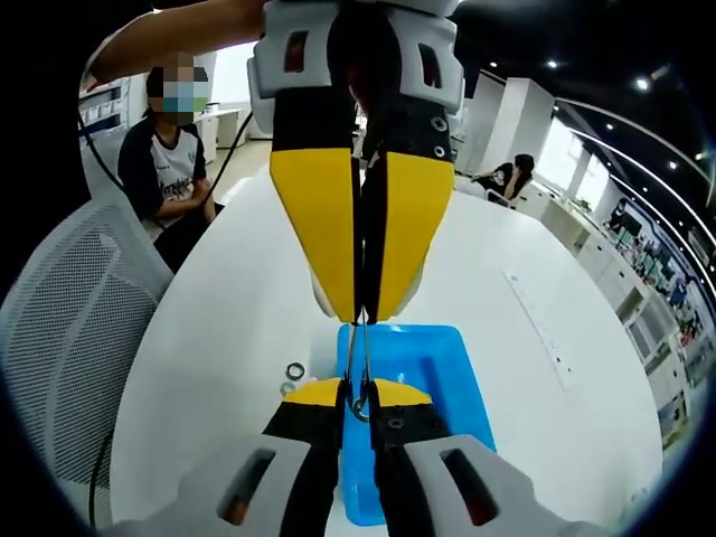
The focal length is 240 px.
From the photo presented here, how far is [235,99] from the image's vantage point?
312.7 cm

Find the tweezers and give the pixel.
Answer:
(358,356)

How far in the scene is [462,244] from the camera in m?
0.473

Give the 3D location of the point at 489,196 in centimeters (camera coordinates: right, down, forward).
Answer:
(120.9, -72.2, 189.9)

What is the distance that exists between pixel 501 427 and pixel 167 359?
37.0 centimetres

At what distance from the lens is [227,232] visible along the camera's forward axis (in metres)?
0.351

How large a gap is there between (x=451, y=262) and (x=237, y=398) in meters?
0.390

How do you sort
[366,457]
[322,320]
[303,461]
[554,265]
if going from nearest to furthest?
1. [303,461]
2. [366,457]
3. [322,320]
4. [554,265]

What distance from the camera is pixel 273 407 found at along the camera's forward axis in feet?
0.580

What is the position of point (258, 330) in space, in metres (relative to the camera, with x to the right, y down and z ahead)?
(-0.110, 0.062, 0.235)

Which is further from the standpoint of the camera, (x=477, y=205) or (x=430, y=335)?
(x=477, y=205)

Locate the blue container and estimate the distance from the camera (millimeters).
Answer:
(437, 358), 231 millimeters

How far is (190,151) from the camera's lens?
610mm

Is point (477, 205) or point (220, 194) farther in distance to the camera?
point (220, 194)

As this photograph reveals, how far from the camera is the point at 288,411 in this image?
0.237 ft

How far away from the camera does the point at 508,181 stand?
1813 millimetres

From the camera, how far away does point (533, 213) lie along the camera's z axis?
8.085 feet

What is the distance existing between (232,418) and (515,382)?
0.325 metres

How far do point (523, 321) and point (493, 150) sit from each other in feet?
14.439
